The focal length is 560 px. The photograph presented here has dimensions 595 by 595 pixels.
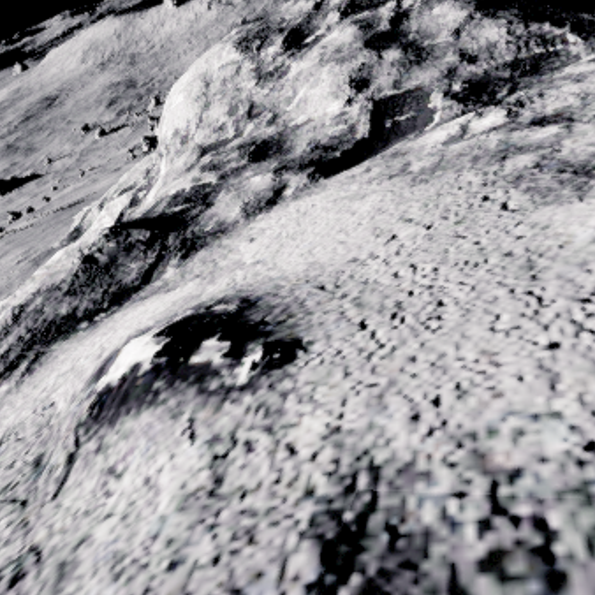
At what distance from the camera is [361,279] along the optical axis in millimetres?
2046

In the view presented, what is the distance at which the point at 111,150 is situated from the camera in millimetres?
46079

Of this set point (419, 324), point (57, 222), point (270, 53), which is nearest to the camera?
point (419, 324)

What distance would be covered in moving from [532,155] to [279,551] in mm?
2046

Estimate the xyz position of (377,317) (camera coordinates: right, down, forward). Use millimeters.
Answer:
(254, 60, 1741)

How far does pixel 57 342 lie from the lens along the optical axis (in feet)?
11.3

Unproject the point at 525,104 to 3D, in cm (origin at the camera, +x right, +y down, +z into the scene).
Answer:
(126, -106, 300)

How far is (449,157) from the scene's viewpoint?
286 centimetres

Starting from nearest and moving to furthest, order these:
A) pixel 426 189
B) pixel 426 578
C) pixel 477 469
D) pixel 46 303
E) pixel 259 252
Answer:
pixel 426 578 < pixel 477 469 < pixel 426 189 < pixel 259 252 < pixel 46 303

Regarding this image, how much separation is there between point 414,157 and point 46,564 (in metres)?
2.58

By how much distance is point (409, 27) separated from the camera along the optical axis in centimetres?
523

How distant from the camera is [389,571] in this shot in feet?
3.31

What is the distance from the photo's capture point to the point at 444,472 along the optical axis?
1147 millimetres

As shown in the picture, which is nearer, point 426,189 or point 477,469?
point 477,469

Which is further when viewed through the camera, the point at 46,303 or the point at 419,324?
the point at 46,303

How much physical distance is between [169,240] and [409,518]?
3205 millimetres

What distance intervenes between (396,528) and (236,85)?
19.1ft

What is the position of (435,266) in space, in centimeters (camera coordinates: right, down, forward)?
(48, -11, 190)

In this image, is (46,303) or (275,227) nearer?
(275,227)

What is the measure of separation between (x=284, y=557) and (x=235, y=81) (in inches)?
231

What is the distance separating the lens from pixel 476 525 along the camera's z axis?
1.02m

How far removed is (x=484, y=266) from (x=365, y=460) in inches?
32.5

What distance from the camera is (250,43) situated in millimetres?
6372
